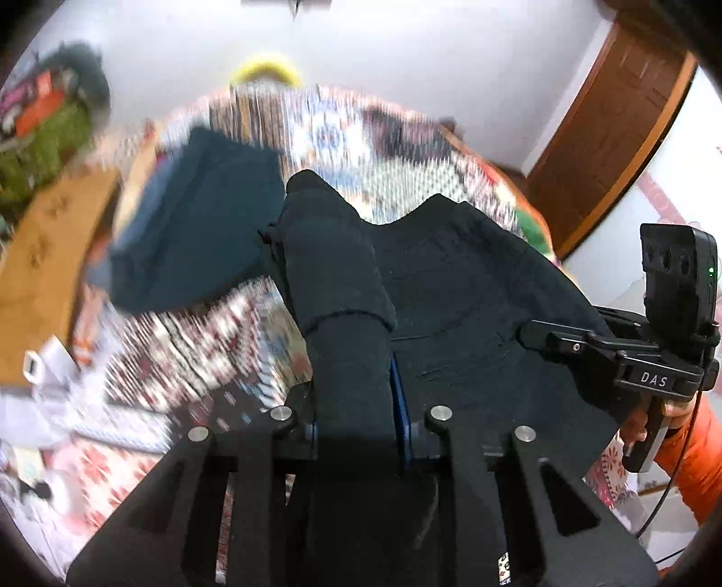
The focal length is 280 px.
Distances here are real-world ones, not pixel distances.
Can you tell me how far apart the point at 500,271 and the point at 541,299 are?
0.127 ft

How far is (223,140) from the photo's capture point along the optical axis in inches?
14.95

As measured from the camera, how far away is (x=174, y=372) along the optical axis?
0.247 metres

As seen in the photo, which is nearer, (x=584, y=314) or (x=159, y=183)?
(x=584, y=314)

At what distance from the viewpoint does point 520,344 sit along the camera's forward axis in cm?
16.8

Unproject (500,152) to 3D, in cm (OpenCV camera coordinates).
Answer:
(112.1, -112.2, 185.7)

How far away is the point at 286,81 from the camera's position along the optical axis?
1046 mm

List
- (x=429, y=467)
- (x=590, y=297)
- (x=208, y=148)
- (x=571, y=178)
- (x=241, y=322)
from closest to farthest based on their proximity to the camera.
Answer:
(x=429, y=467) → (x=241, y=322) → (x=208, y=148) → (x=590, y=297) → (x=571, y=178)

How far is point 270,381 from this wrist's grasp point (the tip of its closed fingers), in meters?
0.095

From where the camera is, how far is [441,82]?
49.69 inches

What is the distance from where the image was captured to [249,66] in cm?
90.8

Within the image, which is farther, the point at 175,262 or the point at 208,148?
the point at 208,148

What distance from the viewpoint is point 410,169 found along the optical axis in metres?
0.567

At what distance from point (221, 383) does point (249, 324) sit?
0.062 metres

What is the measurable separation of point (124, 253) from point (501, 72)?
80.17 inches

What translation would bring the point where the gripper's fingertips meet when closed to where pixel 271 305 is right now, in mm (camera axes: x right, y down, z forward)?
(-82, -22, 114)

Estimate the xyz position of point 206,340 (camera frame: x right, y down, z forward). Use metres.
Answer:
(-0.162, 0.051, 0.257)

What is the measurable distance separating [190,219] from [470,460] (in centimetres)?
40.4

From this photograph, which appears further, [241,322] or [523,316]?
[241,322]

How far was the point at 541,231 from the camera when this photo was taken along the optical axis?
0.501m

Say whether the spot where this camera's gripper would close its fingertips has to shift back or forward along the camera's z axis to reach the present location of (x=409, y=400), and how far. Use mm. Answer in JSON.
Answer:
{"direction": "back", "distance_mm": 43}

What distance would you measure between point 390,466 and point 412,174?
1.900 feet

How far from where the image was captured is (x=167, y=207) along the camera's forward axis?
0.316 meters

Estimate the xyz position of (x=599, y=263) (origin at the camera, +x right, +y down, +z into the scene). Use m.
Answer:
(1.249, -0.150, 1.070)

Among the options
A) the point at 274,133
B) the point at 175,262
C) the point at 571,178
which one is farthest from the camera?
the point at 571,178

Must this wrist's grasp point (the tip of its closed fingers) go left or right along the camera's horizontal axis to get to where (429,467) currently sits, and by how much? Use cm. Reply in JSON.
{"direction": "right", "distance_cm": 2.0}

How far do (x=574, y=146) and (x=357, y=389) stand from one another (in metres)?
2.329
